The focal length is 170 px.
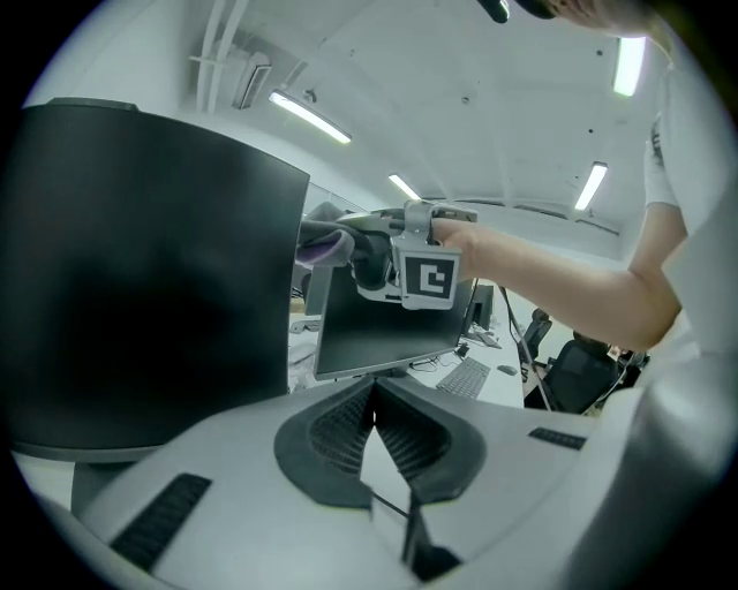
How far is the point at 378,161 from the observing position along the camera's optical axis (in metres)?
3.33

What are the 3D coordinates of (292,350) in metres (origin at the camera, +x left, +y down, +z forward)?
(0.291, 0.217, 0.593)

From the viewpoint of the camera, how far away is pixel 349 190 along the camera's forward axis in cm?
307.9

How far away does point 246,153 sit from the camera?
12.3 cm

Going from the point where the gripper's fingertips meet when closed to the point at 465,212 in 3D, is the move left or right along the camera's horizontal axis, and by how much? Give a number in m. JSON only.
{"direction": "right", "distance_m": 0.111}

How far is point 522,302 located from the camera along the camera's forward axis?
10.097ft

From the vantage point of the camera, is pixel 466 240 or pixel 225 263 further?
pixel 466 240

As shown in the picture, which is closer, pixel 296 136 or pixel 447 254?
pixel 447 254

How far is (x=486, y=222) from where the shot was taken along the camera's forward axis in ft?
12.21

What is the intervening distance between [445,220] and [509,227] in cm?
475.8

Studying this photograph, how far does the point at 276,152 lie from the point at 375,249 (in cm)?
301.1

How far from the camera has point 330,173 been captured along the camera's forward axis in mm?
2693

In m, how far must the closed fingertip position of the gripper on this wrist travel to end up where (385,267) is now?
0.12

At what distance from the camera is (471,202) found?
3961 mm

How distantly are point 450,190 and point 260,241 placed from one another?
4.93 m

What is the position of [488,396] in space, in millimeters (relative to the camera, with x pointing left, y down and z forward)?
(-427, 384, 509)

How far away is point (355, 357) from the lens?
36.1 cm

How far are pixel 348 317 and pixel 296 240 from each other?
0.597 feet

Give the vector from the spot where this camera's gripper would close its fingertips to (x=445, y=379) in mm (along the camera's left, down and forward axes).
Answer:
(-266, 271, 466)

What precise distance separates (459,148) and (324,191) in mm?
2561

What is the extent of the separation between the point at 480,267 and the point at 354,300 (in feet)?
0.74

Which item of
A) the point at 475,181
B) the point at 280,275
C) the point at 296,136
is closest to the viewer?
the point at 280,275

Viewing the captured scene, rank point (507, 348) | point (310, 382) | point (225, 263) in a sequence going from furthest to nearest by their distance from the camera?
point (507, 348)
point (310, 382)
point (225, 263)

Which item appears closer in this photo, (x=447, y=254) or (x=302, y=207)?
(x=447, y=254)

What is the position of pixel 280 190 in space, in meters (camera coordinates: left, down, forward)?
(0.101, -0.113, 0.165)

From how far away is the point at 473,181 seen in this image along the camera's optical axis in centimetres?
322.3

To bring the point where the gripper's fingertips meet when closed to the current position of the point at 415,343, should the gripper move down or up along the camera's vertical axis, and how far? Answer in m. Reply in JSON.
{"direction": "down", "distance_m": 0.093}
